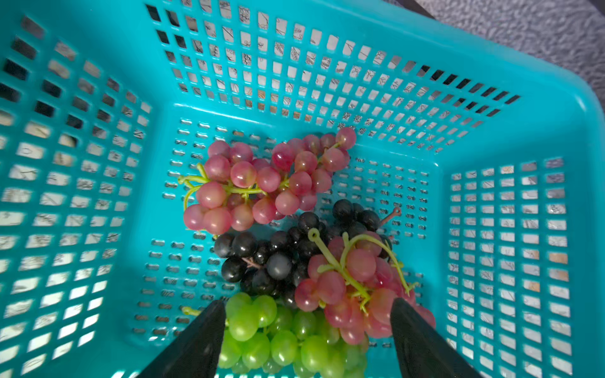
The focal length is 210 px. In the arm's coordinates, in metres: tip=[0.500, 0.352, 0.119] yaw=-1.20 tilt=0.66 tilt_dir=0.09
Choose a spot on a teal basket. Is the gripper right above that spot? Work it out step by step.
Teal basket: pixel (129, 82)
Going straight down, the gripper lands at: (287, 278)
Error right in the picture ≈ -0.119 m
Error up in the picture ≈ 0.132 m
Picture right, in the arm's axes = (cos(yaw), sin(yaw)) = (cos(-1.20), sin(-1.20)) = (0.362, -0.932)
Picture up, in the arm's axes = (-sin(yaw), cos(yaw)) = (0.932, 0.362)
Move = error right · picture right + error up · picture up = -0.119 · (0.362, -0.932) + 0.132 · (0.932, 0.362) = (0.080, 0.159) m
Target = tip + move = (0.500, 0.352) + (0.080, 0.159) = (0.580, 0.511) m
Length of the move = √(0.080² + 0.159²) = 0.178 m
Lined up (within 0.02 m)? 0.178 ≥ 0.02, so no
